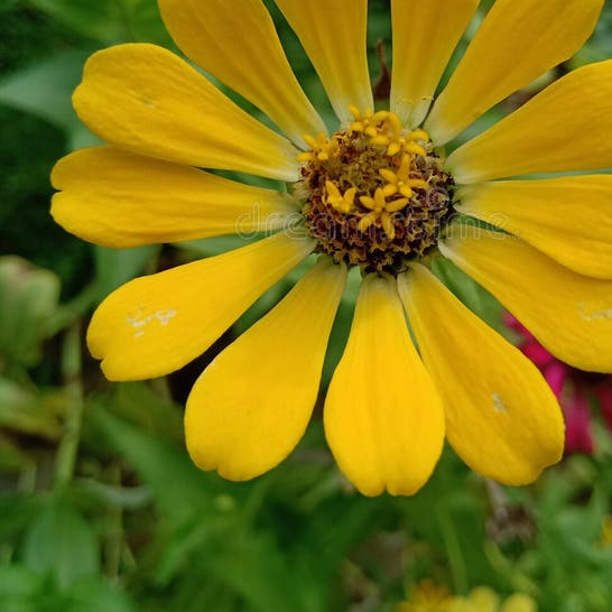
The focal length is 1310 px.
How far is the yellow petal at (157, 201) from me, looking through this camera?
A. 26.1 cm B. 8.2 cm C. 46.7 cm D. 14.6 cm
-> D.
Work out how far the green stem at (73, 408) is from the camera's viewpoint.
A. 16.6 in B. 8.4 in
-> B.
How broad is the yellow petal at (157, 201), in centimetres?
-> 0.9 cm
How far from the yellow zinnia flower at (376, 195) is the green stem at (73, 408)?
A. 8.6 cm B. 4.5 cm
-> A.
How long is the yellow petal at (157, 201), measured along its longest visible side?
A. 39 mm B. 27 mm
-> B.
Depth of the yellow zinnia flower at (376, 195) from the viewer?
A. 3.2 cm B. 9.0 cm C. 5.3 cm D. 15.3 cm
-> D.
